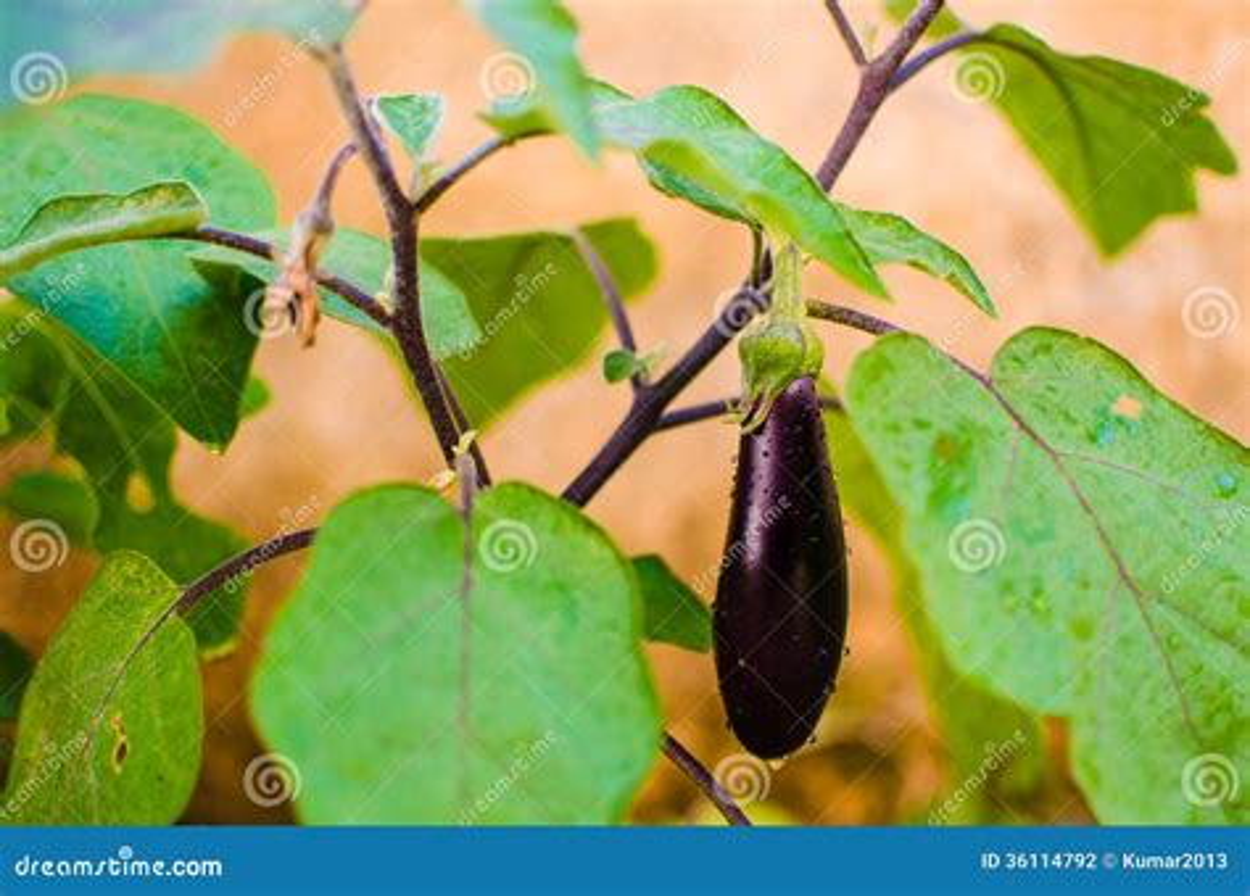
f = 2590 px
viewer distance to the small young leaf located at (462, 668): 60 cm
the purple eggplant located at (781, 581) depth value: 68 cm
nearest to cam (point (953, 496)|point (481, 275)): point (953, 496)
